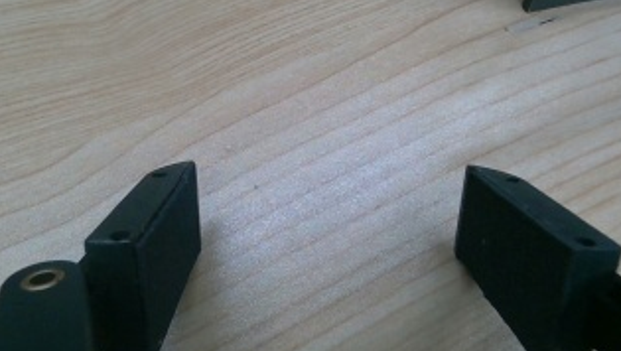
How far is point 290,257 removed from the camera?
0.363 feet

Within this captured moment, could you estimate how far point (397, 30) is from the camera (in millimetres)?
149

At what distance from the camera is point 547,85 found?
0.458ft

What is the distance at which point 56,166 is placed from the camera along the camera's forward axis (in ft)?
0.388

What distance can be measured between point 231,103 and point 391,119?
0.162 ft

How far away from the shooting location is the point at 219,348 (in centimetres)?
10.0

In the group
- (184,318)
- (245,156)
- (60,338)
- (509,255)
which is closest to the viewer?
(60,338)

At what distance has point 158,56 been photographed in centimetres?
13.9

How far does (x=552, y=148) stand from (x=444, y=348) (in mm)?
67

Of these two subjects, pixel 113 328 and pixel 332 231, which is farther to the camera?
pixel 332 231

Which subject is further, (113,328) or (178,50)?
(178,50)

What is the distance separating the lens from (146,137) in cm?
12.5

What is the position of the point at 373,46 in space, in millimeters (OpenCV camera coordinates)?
(21, -44, 145)

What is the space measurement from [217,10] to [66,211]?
85mm

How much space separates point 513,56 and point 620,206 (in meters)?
0.057

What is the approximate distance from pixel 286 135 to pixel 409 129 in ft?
0.121

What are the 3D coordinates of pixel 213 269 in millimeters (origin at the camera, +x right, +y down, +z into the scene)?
(-25, 24, 108)

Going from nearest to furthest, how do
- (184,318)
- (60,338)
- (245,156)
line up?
(60,338) < (184,318) < (245,156)

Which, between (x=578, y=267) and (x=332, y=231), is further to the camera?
(x=332, y=231)

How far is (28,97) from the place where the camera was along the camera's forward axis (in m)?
0.129

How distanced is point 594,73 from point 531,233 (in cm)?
9.8

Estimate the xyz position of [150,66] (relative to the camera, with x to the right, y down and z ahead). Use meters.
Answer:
(-0.052, -0.036, 0.137)

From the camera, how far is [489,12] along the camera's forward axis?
0.508 feet
